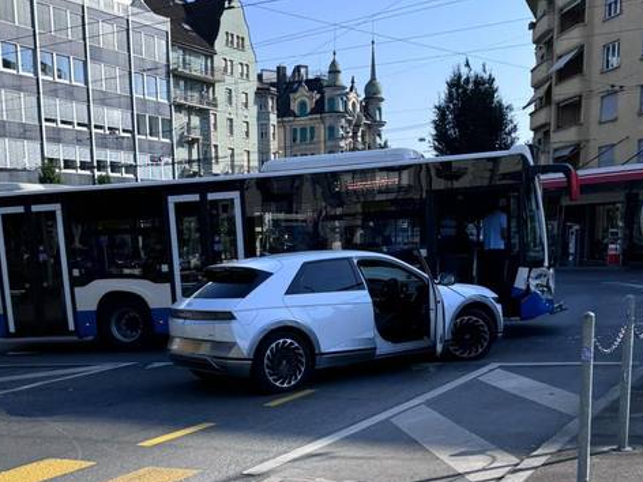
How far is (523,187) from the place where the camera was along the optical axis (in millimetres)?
10393

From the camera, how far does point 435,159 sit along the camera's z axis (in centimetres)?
1075

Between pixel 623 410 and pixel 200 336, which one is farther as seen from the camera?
pixel 200 336

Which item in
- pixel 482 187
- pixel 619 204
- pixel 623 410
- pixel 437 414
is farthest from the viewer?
pixel 619 204

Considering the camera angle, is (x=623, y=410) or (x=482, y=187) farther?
(x=482, y=187)

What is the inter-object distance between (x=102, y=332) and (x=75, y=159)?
129 ft

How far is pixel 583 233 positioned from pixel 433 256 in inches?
930

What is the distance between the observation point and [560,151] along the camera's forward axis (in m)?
36.4

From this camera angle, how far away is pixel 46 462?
552 centimetres

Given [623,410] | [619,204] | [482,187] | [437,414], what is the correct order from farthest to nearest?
1. [619,204]
2. [482,187]
3. [437,414]
4. [623,410]

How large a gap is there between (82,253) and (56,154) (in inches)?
1491

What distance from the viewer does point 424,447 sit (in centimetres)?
544

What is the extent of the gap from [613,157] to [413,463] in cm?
3189

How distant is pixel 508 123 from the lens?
41.0 meters

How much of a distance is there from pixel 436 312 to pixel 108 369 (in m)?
5.27

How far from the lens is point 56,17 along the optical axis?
45994mm

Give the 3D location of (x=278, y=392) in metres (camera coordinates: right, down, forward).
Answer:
(-0.52, 1.83, 7.56)

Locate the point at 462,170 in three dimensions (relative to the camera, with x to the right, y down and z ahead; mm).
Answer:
(2386, -1187, 10608)

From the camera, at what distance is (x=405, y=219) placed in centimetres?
1085

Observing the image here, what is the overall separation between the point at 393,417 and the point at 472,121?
36179 mm

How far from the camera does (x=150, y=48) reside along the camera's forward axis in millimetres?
53723

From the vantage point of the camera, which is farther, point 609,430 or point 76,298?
point 76,298

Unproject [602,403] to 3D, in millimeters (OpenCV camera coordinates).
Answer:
(2843, 1645, 6351)
